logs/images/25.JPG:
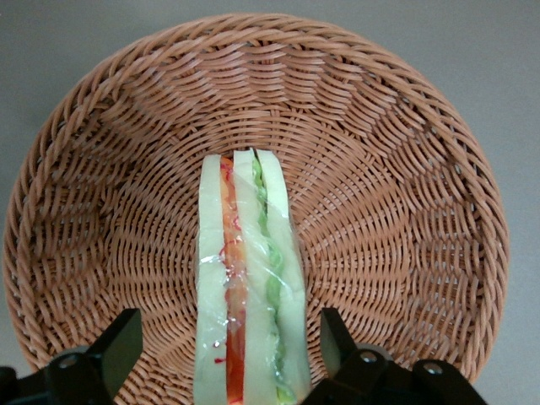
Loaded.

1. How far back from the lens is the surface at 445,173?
18.9 centimeters
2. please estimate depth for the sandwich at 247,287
14.0 centimeters
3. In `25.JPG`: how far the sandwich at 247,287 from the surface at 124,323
5.1 centimeters
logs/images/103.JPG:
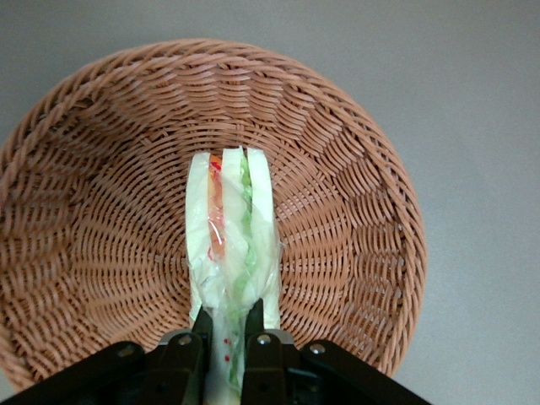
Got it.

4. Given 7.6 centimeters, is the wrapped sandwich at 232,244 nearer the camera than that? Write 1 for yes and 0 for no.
0
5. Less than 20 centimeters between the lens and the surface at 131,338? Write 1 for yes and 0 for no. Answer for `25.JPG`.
1
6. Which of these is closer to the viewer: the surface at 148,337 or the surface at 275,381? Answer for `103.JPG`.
the surface at 275,381
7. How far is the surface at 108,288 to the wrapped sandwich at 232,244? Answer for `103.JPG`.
15.3 centimeters
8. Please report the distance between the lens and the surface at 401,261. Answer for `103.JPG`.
22.0 centimeters
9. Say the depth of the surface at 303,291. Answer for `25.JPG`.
14.8 centimeters
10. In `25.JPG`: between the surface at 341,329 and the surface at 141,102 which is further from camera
the surface at 141,102
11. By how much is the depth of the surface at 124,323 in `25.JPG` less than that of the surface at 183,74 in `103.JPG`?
7.4 centimeters
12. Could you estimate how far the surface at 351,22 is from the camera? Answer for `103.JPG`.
24.7 centimeters
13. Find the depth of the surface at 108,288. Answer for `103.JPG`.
25.1 centimeters
